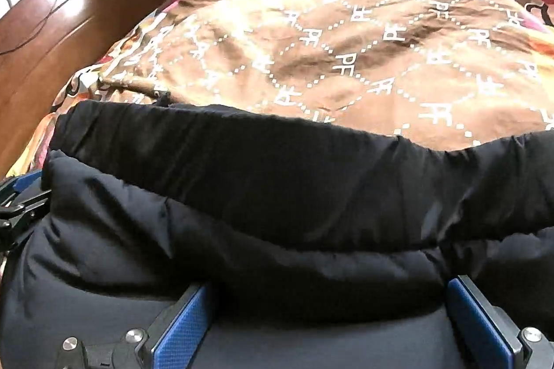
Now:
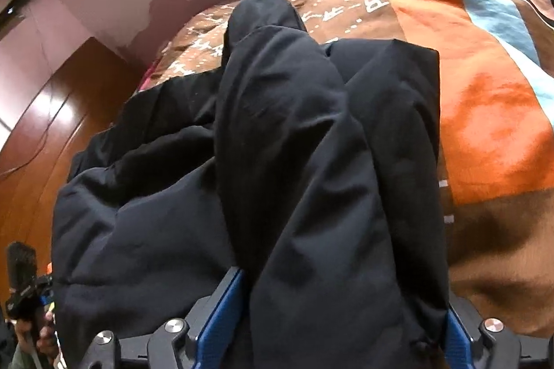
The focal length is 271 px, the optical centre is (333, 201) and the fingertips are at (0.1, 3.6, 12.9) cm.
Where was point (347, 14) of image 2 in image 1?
[518, 111]
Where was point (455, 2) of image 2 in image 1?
out of view
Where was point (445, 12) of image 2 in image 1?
out of view
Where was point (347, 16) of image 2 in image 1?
[518, 114]
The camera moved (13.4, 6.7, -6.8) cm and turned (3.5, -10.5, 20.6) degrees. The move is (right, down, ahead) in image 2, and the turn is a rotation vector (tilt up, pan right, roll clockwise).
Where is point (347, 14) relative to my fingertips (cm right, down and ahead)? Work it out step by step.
In image 1: (518, 111)
Lens distortion: too large to triangulate
Depth by eye ≈ 21.7 cm
Right of the camera ≈ 1.4 cm
Down from the camera ≈ -18.3 cm
Offset = (right, down, depth) - fingertips = (1.4, -18.3, 21.7) - (0.1, 3.6, 12.9) = (1.3, -21.9, 8.8) cm
Between the fingers? no
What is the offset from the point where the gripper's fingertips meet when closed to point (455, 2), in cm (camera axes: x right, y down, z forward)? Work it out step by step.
In image 1: out of view, so can't triangulate
Depth by eye ≈ 17.2 cm
Right of the camera ≈ 10.9 cm
Down from the camera ≈ -17.7 cm
Offset = (right, down, depth) - fingertips = (10.9, -17.7, 17.2) - (0.1, 3.6, 12.9) = (10.8, -21.3, 4.3) cm
Between the fingers? no
